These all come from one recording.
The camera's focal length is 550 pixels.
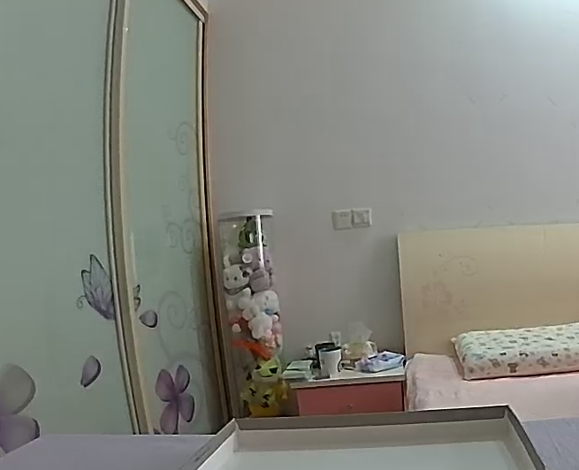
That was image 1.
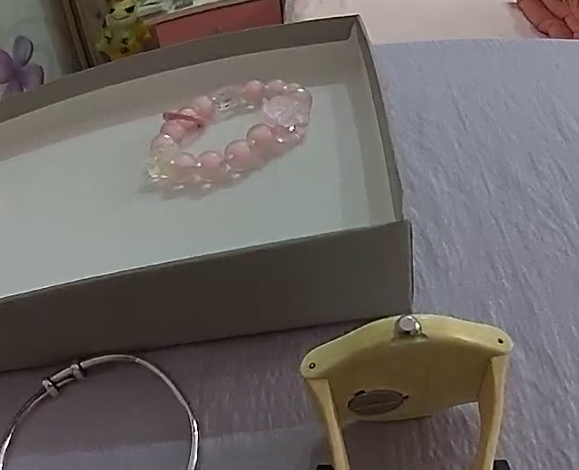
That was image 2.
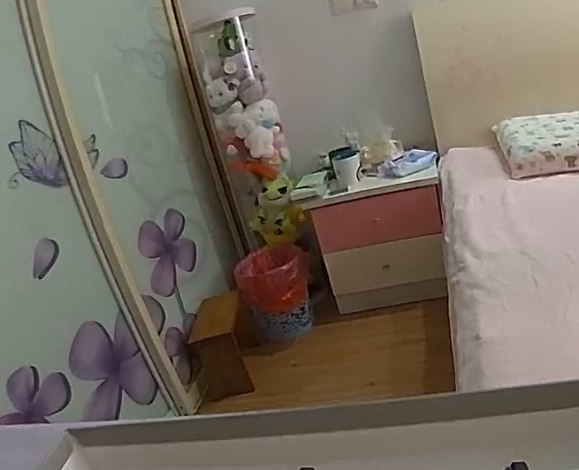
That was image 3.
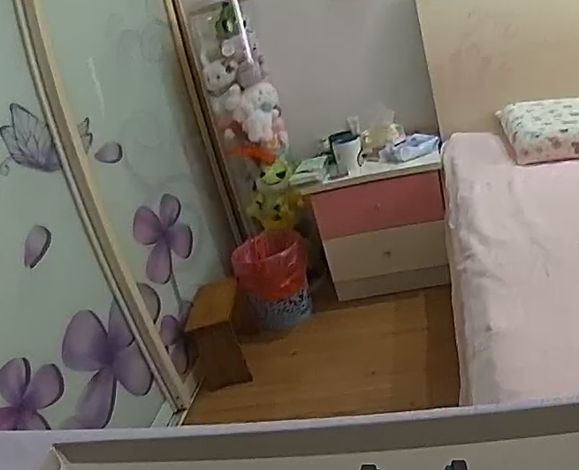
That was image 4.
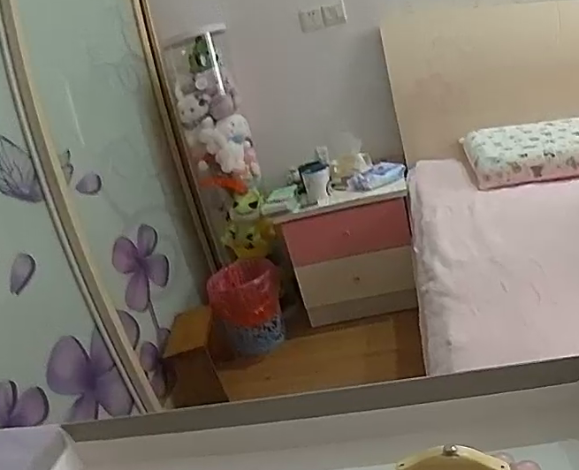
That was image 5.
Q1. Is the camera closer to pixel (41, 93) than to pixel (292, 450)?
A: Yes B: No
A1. B: No

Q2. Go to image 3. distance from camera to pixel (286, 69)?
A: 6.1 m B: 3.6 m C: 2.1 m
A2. C: 2.1 m

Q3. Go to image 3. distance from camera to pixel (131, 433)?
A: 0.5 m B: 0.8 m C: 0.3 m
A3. C: 0.3 m

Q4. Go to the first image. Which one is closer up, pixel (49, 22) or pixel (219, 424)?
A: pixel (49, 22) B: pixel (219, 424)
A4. A: pixel (49, 22)

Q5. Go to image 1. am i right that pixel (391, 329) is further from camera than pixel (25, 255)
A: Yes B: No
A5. A: Yes

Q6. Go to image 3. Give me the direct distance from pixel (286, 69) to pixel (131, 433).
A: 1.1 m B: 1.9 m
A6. B: 1.9 m

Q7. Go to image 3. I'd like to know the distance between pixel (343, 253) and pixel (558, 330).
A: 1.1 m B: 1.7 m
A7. A: 1.1 m

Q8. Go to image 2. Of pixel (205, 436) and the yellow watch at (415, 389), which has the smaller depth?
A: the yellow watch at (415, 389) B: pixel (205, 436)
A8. A: the yellow watch at (415, 389)

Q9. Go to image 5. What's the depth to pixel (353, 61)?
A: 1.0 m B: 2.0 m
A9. B: 2.0 m

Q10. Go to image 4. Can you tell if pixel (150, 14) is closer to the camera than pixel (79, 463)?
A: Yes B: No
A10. B: No

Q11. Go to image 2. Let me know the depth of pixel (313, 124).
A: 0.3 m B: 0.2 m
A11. A: 0.3 m

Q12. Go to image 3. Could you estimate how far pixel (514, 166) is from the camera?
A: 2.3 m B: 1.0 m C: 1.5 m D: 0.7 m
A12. C: 1.5 m

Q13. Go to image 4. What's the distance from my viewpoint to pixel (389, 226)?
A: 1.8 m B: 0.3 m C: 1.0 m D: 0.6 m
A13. A: 1.8 m

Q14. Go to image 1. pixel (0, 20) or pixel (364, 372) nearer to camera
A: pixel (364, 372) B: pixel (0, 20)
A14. B: pixel (0, 20)

